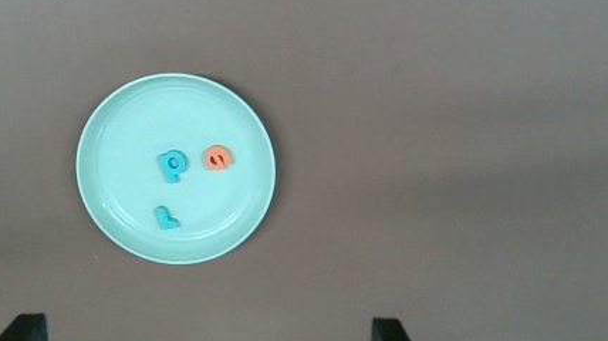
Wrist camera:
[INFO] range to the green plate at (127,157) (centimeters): 57
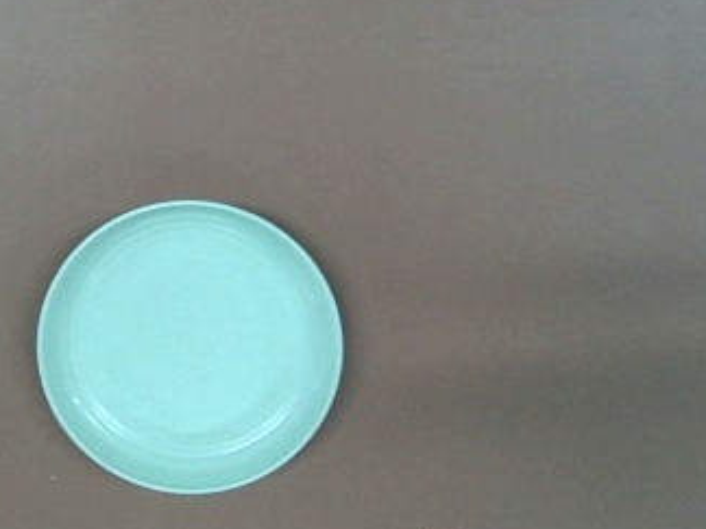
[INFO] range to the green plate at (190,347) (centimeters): 57
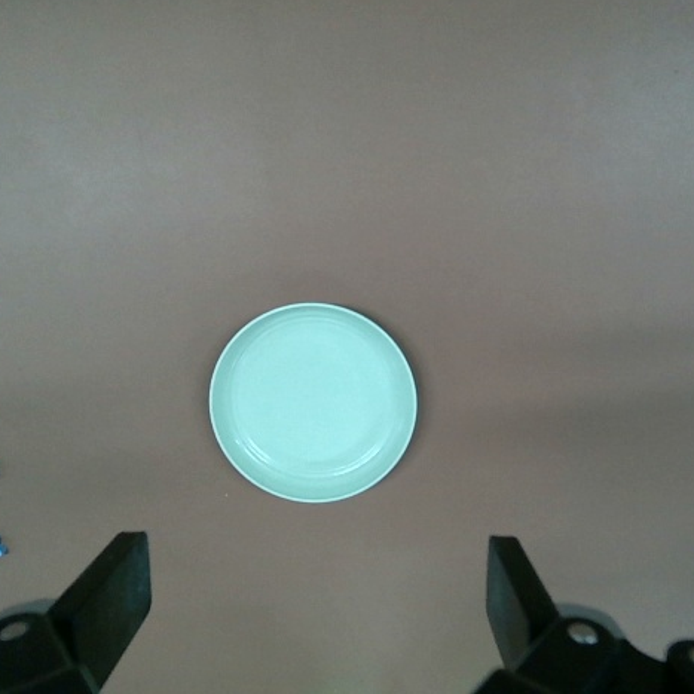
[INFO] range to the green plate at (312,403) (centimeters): 57
